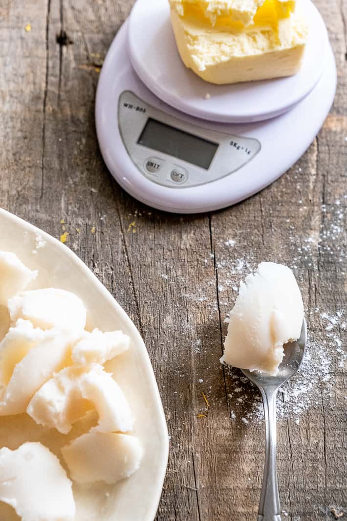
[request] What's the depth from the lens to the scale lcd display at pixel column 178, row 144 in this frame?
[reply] 47.5cm
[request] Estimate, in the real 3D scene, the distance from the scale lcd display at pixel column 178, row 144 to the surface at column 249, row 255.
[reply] 7.9cm
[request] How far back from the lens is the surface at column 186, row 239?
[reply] 46.8cm
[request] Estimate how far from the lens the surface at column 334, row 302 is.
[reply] 45.7cm
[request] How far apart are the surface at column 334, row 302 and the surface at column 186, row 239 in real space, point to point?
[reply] 9.3cm
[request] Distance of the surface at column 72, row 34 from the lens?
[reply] 52.1cm
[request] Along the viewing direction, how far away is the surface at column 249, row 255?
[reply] 46.5cm
